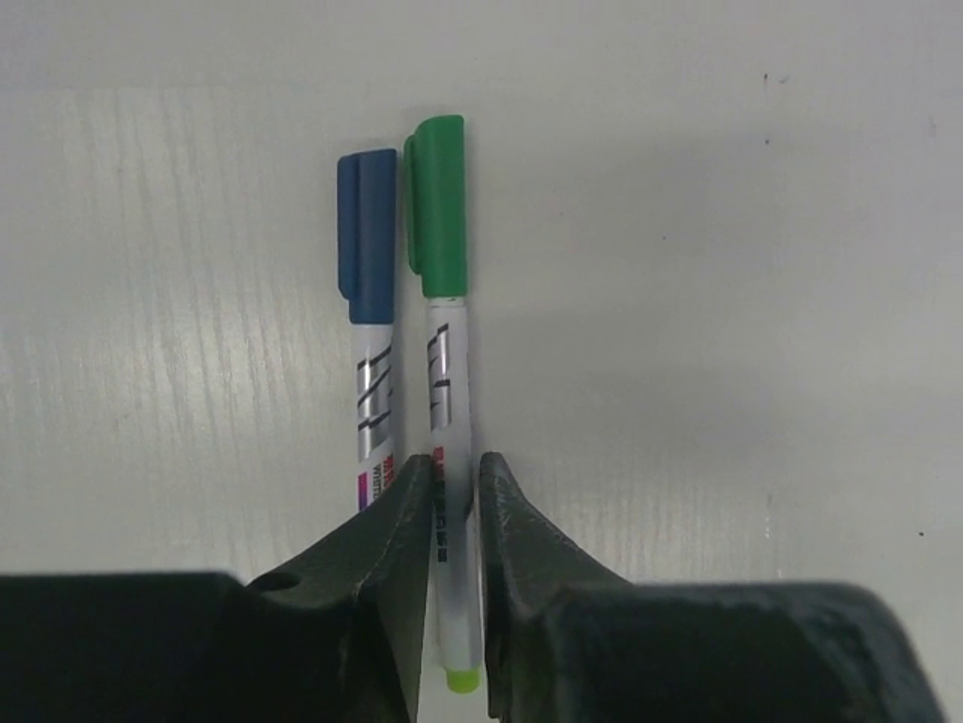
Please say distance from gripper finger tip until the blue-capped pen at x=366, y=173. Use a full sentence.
Measured at the fingertips, my distance to the blue-capped pen at x=366, y=173 is 7.3 cm.
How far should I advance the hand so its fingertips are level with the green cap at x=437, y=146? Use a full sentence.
For the fingertips to be even with the green cap at x=437, y=146, the arm must advance 4.3 cm.
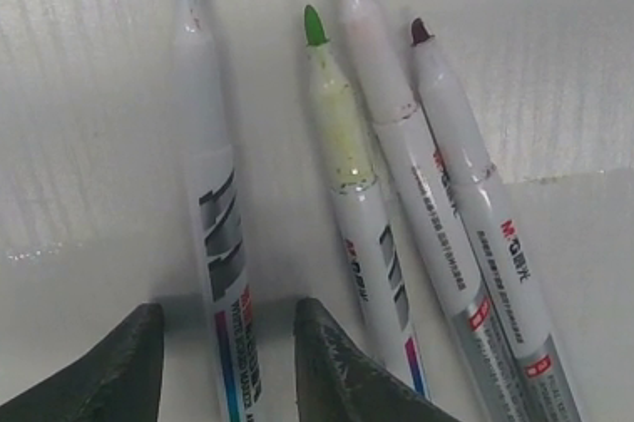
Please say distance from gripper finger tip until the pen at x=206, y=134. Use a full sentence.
Measured at the fingertips, my distance to the pen at x=206, y=134 is 4.4 cm.
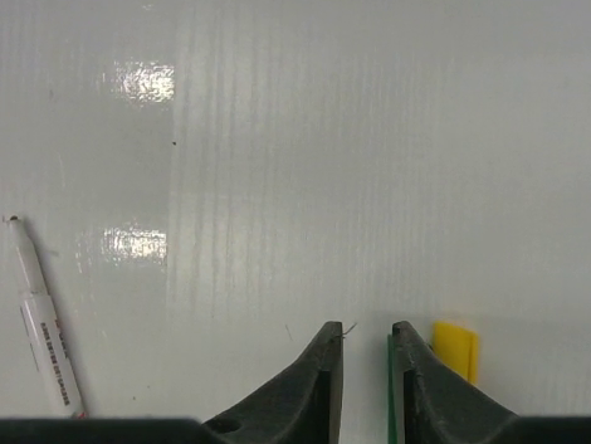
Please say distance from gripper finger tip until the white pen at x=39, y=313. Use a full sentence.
Measured at the fingertips, my distance to the white pen at x=39, y=313 is 11.9 cm.
